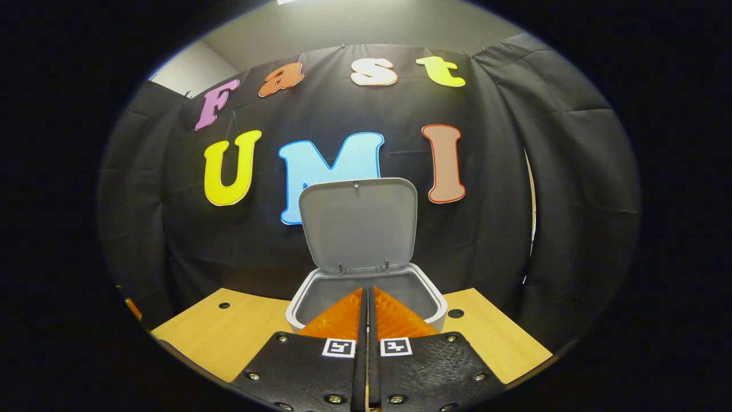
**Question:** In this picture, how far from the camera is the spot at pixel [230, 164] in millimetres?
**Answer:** Looks like 519 mm.

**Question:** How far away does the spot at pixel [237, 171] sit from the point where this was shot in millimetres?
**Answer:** I'd say 514 mm.

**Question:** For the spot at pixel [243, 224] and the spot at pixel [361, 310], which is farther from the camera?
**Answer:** My answer is the spot at pixel [243, 224].

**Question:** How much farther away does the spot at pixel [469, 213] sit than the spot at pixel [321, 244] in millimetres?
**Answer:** It's 261 mm farther away.

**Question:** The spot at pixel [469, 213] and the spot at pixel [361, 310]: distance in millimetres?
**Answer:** 607 mm

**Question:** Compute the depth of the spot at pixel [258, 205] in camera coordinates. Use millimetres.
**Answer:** Somewhere near 541 mm.

